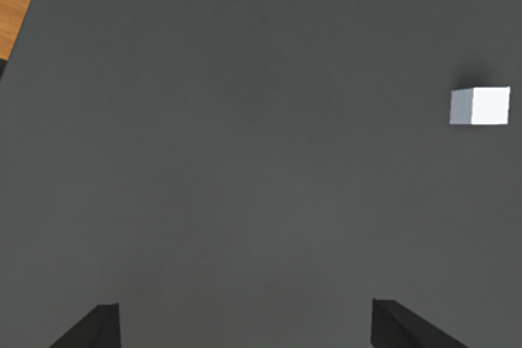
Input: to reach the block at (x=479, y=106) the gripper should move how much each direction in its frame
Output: 15.1 cm right / 7.3 cm up / 11.6 cm forward
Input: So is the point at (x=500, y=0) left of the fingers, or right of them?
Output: right
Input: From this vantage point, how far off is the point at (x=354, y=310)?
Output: 27.1 cm
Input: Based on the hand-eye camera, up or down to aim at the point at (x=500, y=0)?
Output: up
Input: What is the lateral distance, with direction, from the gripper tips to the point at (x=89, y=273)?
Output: 9.9 cm left
